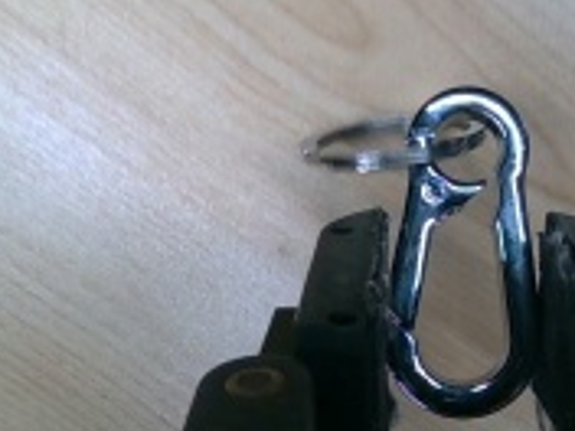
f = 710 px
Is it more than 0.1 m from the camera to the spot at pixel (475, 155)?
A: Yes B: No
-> B
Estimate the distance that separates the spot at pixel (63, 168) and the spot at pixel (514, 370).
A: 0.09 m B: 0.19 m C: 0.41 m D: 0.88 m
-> A
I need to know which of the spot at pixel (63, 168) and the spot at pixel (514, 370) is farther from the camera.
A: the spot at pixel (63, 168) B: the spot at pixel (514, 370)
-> A
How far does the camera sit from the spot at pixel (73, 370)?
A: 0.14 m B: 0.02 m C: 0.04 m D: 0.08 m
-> A
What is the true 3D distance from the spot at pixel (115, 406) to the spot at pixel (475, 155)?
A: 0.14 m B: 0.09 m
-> B
